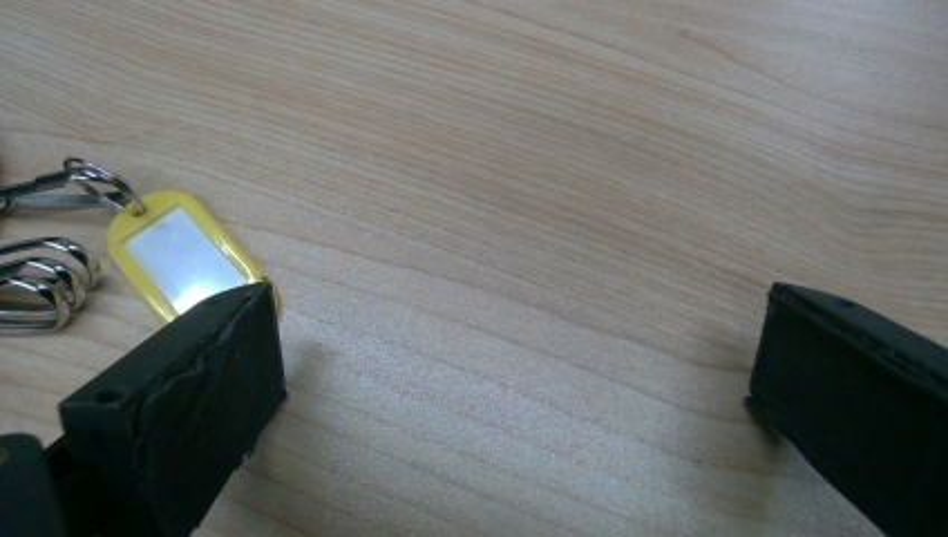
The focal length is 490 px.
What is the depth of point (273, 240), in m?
0.111
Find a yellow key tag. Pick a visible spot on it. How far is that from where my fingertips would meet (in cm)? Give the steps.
Where the fingertips would meet: pixel (511, 296), depth ≈ 11.2 cm
Yellow key tag: pixel (179, 258), depth ≈ 10.7 cm
Ahead = object depth − fingertip depth = 10.7 − 11.2 = -0.5 cm
Right of the fingertips ≈ -7.4 cm
Down from the fingertips ≈ -0.9 cm
Distance = √(ahead² + right² + down²) = √((-0.5)² + (-7.4)² + (-0.9)²) = 7.5 cm
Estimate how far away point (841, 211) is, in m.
0.117
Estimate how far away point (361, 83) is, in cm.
13.3
